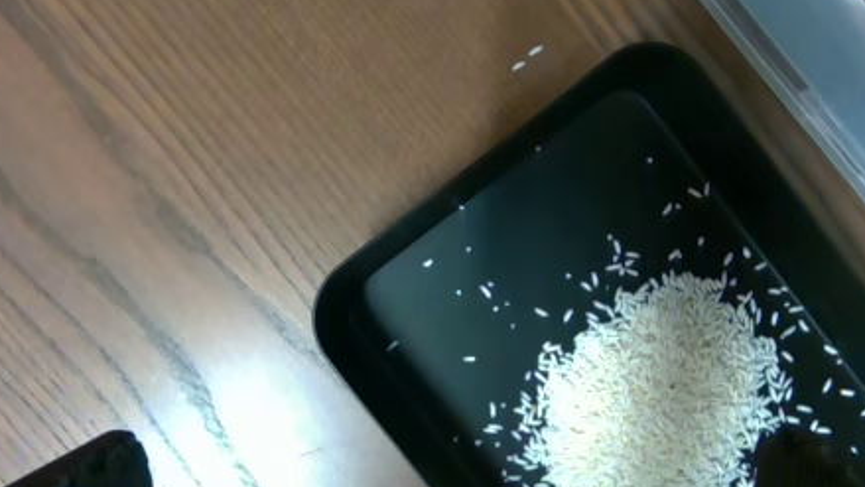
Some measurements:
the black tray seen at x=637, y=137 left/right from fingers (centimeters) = right by 8.6
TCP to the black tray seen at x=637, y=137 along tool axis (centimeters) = 20.8
